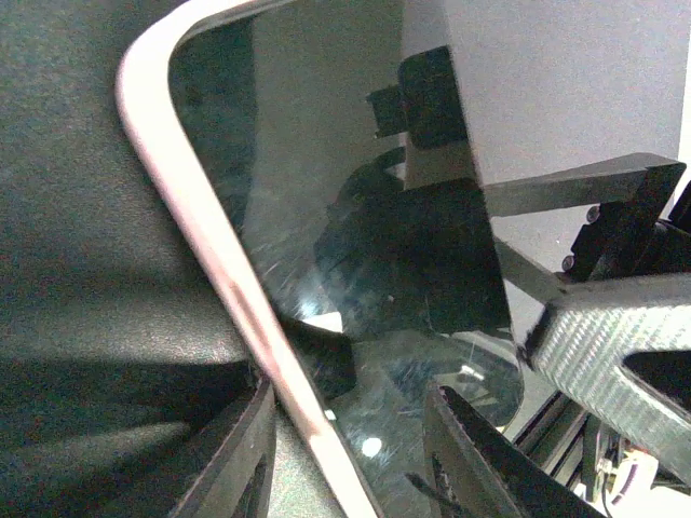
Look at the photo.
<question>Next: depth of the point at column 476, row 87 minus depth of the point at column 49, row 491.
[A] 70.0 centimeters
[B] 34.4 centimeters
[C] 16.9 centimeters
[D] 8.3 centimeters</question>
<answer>D</answer>
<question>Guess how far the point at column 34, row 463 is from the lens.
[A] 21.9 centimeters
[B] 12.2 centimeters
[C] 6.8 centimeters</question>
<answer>C</answer>
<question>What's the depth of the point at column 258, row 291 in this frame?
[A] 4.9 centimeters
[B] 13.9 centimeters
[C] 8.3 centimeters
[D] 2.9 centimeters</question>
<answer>C</answer>
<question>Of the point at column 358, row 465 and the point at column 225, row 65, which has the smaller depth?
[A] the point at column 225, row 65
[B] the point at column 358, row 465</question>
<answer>A</answer>
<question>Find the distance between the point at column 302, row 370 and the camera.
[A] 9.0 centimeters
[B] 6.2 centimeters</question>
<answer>A</answer>
